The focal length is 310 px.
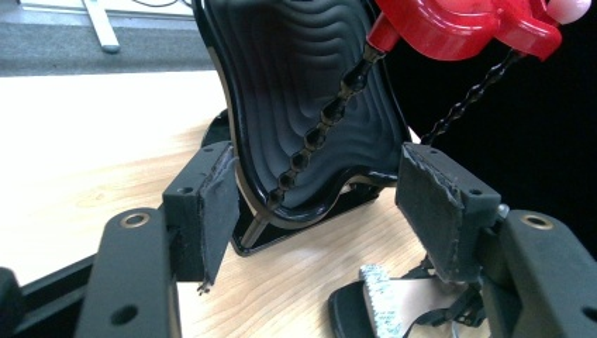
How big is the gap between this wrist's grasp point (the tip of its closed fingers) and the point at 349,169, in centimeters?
27.2

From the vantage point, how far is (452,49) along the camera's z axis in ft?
0.536

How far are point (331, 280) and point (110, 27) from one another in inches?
60.58

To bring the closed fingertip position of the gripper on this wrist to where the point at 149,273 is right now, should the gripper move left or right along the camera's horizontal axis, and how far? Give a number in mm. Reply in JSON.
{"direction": "left", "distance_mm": 33}

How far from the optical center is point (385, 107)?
0.451 m

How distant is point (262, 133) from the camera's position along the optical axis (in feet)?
1.041

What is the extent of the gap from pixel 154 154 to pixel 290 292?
0.250 metres

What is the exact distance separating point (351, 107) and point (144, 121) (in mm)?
289

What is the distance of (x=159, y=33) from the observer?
1545 mm

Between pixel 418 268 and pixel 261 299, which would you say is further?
pixel 418 268

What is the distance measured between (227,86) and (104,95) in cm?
23.5

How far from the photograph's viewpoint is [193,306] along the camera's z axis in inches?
12.45

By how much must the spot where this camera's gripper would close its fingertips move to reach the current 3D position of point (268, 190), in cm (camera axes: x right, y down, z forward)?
(-3.5, 2.6, 19.4)

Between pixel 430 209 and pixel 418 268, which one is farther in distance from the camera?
pixel 418 268

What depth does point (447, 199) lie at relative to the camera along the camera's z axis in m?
0.081

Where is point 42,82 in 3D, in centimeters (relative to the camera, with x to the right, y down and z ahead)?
(-33.5, -11.4, 39.8)

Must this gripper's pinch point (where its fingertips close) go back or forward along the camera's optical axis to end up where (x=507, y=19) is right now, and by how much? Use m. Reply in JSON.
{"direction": "forward", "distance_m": 0.130}

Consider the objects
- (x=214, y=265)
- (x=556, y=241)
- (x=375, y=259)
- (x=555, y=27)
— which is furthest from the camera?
(x=375, y=259)

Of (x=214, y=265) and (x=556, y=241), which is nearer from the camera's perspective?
(x=556, y=241)

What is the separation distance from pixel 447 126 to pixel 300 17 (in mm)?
232

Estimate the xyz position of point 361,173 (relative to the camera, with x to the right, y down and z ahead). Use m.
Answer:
(0.078, 0.006, 0.382)

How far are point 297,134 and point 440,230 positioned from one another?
0.269 m

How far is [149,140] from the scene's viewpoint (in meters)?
0.413

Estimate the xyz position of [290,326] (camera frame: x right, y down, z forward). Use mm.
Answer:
(-9, 178, 345)

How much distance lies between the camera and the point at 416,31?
0.155 meters

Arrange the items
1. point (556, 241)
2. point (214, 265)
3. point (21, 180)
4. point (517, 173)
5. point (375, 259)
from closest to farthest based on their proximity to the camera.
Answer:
point (556, 241), point (214, 265), point (21, 180), point (375, 259), point (517, 173)

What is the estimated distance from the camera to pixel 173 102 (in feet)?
1.544
